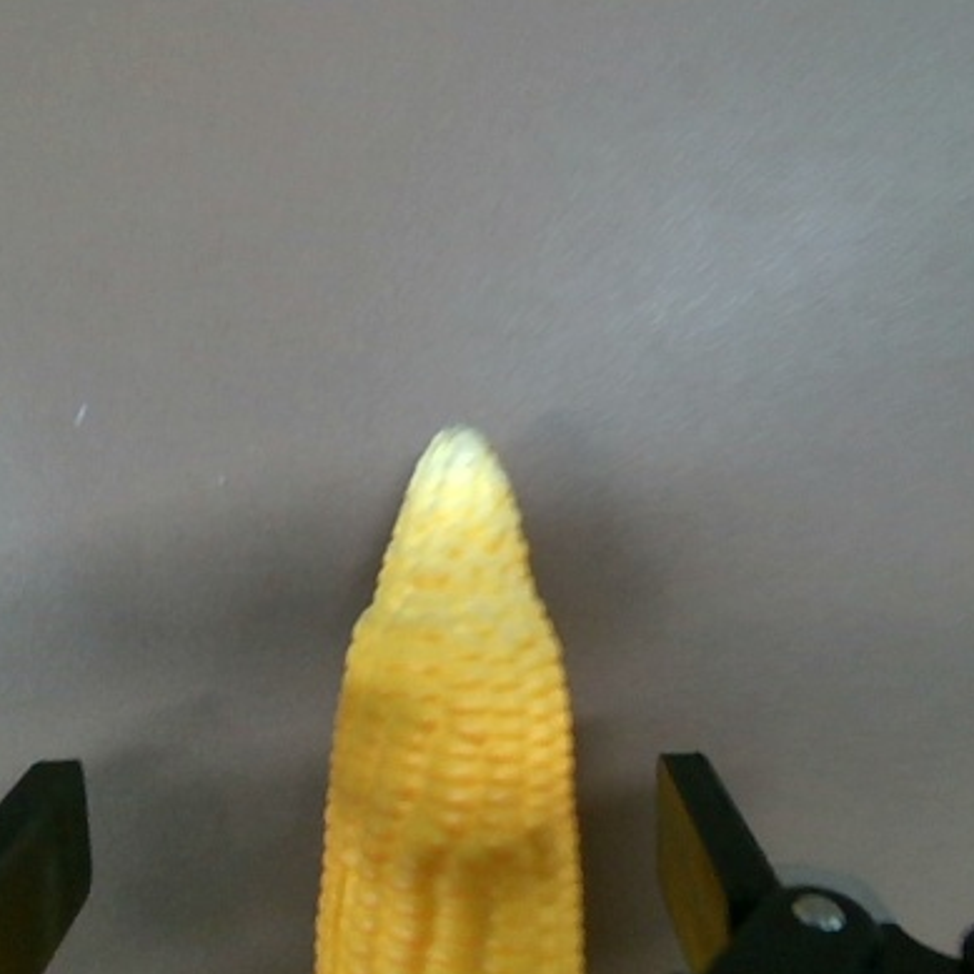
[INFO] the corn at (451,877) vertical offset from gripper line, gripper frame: down by 14 millimetres
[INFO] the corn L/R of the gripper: right
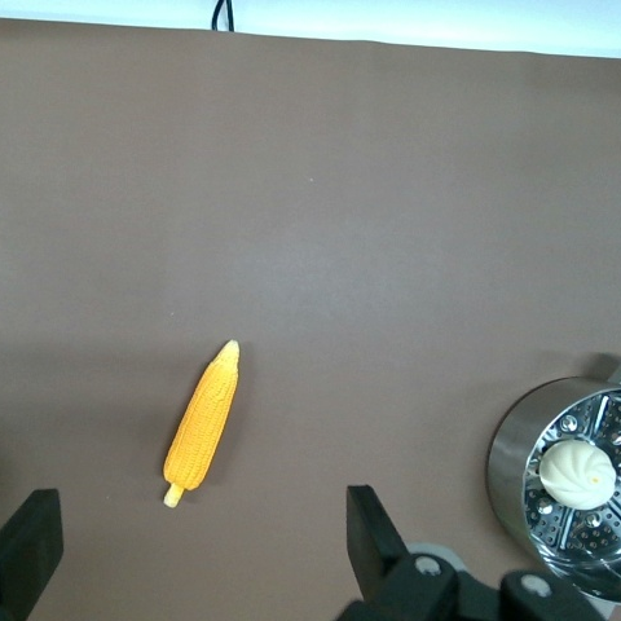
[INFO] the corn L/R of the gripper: left
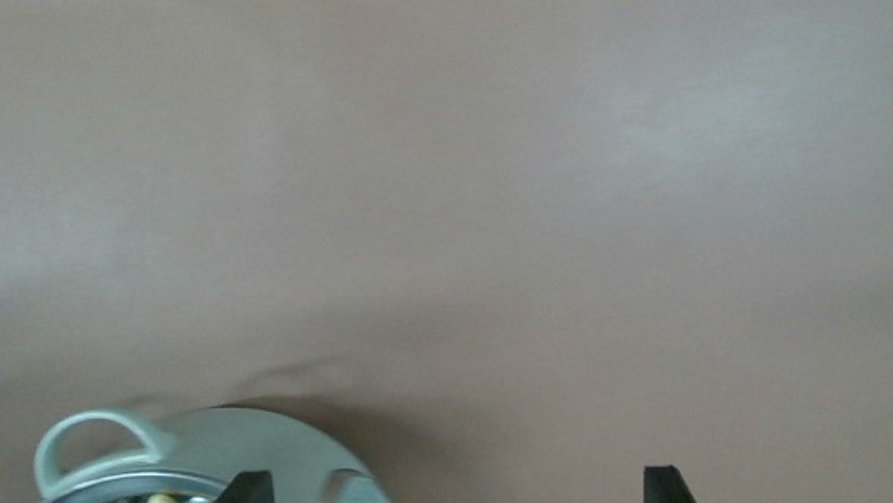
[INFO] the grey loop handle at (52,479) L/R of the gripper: left
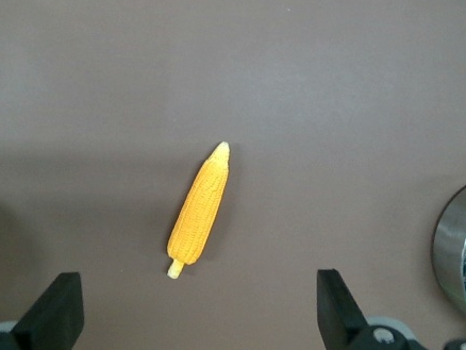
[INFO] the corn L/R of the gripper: left
